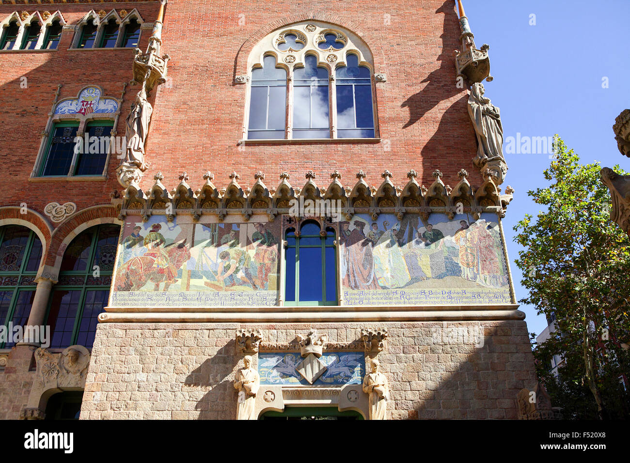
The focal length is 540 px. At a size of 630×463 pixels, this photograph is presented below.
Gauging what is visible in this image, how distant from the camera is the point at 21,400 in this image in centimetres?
1301

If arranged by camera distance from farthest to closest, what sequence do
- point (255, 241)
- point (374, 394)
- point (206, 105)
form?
point (206, 105) > point (255, 241) > point (374, 394)

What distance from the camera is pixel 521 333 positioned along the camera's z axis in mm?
11383

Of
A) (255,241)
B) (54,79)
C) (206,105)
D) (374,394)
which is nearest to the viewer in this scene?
(374,394)

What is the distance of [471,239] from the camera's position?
1254 cm

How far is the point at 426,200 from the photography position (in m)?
12.9

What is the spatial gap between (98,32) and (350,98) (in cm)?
1029

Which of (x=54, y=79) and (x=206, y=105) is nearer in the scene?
(x=206, y=105)

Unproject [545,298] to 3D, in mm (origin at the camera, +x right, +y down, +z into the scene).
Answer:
(8285, 2413, 19328)

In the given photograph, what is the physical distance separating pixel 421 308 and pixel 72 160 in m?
11.6

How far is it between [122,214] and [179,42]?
6.18 m

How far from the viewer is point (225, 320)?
38.1 feet

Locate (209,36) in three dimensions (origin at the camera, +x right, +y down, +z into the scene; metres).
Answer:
(-3.18, -5.89, 16.20)

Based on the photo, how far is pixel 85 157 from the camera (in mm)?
16828

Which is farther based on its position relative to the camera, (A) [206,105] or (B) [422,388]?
(A) [206,105]

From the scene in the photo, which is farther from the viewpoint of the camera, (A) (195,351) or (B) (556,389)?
(B) (556,389)

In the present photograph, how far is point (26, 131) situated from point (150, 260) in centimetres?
811

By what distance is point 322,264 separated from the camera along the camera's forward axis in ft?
40.7

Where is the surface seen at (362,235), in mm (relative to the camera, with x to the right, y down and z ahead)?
(1107, 96, 12594)

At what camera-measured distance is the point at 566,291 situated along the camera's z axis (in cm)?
1852

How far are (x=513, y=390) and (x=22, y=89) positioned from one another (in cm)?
1746

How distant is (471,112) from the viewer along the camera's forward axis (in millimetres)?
13938

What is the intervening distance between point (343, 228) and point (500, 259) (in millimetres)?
3682
